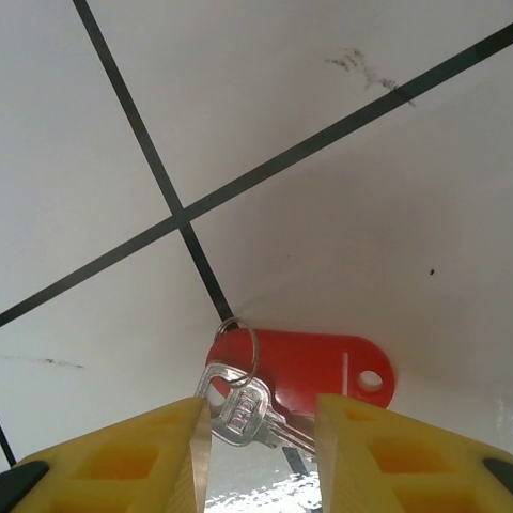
Measured from the camera, the red key is 11cm away.
